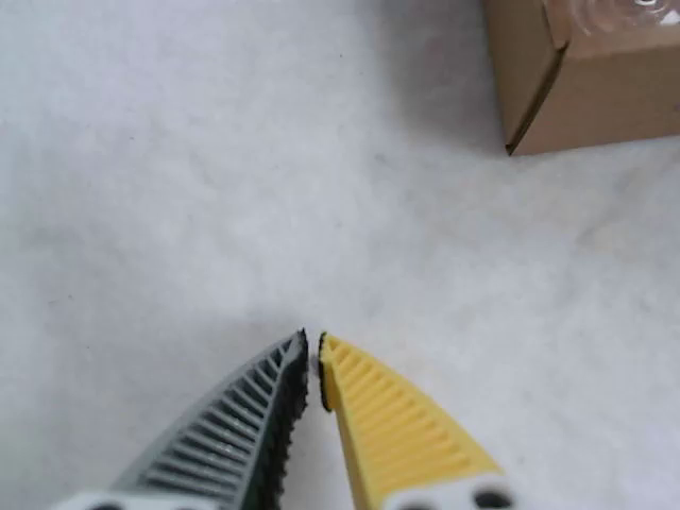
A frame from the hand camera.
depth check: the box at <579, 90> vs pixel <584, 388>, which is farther Pixel <584, 388>, it's more distant.
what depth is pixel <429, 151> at It's roughly 15.9 cm from the lens.
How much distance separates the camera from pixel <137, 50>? Maybe 18.2 cm.
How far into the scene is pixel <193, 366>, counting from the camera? Maybe 15.9 cm.
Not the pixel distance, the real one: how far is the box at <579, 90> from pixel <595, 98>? I'd say 0.8 cm.
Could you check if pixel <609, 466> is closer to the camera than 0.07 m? No
